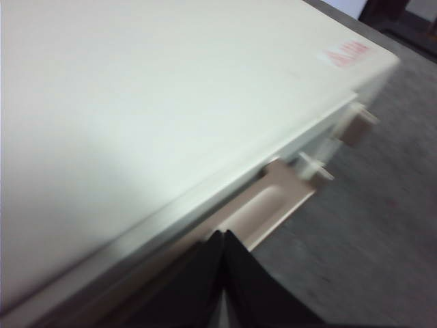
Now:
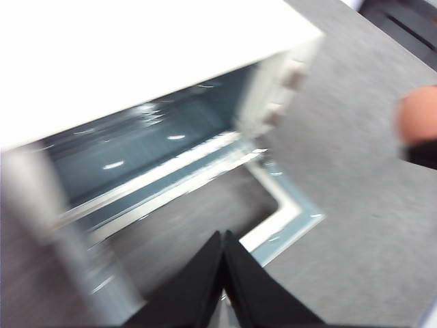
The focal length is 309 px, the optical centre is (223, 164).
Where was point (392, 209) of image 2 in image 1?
out of view
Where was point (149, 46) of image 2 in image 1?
[102, 107]
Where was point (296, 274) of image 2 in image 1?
out of view
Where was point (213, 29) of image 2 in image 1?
[223, 58]
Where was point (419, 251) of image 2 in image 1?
out of view
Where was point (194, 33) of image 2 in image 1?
[191, 70]
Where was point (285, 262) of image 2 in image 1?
out of view
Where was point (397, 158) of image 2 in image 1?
out of view
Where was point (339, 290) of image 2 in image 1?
out of view
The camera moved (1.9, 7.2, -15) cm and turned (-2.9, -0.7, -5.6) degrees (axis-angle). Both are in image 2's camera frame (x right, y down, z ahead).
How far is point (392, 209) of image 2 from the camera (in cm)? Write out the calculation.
In image 1: out of view, so can't triangulate
Depth ≈ 51.5 cm
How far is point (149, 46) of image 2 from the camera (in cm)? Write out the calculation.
In image 1: (102, 107)
Lens distortion: small
Corrected for the turn = (102, 107) rotated by (2.9, 0.7, 5.6) degrees = (112, 79)
Parallax in x = 112 − 149 = -37 px
Pixels from centre = 112 − 223 = -111 px
Depth = (focal length × move right − pixels from centre × move ahead) / parallax = (309 × 1.9 − (-111) × (-15)) / (-37) = (587.1 − 1665) / (-37) = -1077.9 / (-37) = 29.1 cm
